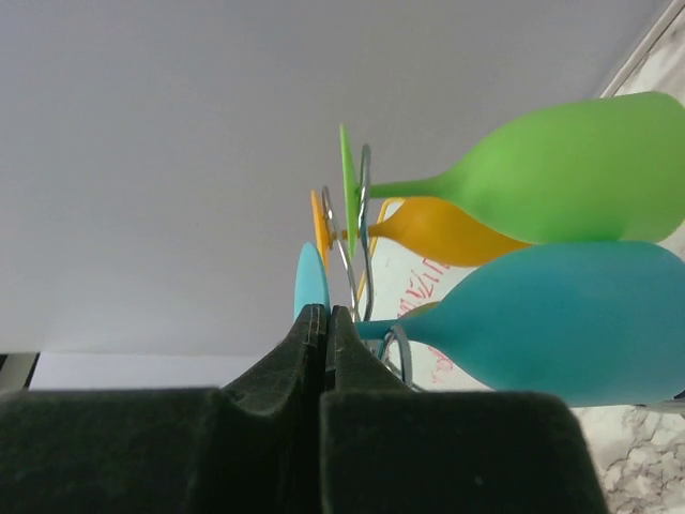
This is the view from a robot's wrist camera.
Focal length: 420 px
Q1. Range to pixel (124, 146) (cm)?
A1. roughly 50.2 cm

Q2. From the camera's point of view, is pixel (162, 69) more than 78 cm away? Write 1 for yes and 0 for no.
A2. 0

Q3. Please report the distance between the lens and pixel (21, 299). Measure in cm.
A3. roughly 76.2 cm

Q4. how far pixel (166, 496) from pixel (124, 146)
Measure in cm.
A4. roughly 56.0 cm

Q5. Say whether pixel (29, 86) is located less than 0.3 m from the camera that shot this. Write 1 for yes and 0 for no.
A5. 0

